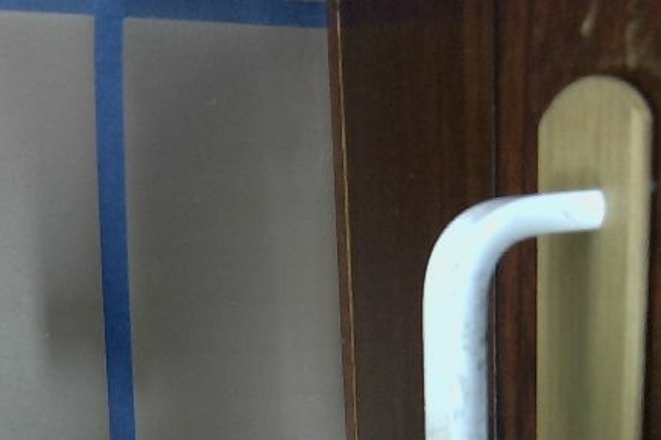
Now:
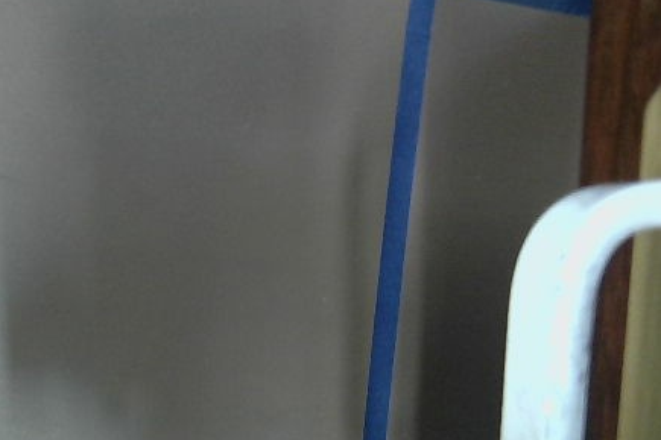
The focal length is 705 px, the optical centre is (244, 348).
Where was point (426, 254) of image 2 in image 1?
[151, 280]
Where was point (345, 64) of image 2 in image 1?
[34, 102]
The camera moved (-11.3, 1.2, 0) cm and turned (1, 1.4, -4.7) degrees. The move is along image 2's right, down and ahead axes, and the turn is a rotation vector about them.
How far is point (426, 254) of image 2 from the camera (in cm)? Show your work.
In image 1: (151, 280)
Lens distortion: small
With the camera's turn undone = (151, 280) rotated by (-1, -1.4, 4.7) degrees = (139, 284)
Disparity in x = 139 − 426 = -287 px
Pixels from centre = 139 − 244 = -105 px
Depth = (focal length × move right − pixels from centre × move ahead) ÷ disparity = (705 × (-11.3) − (-105) × 0) ÷ (-287) = (-7966.5 − 0) ÷ (-287) = -7966.5 ÷ (-287) = 27.8 cm
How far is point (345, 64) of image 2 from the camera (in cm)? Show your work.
In image 1: (34, 102)
Lens distortion: small
With the camera's turn undone = (34, 102) rotated by (-1, -1.4, 4.7) degrees = (37, 97)
Disparity in x = 37 − 345 = -308 px
Pixels from centre = 37 − 244 = -207 px
Depth = (focal length × move right − pixels from centre × move ahead) ÷ disparity = (705 × (-11.3) − (-207) × 0) ÷ (-308) = (-7966.5 − 0) ÷ (-308) = -7966.5 ÷ (-308) = 25.9 cm
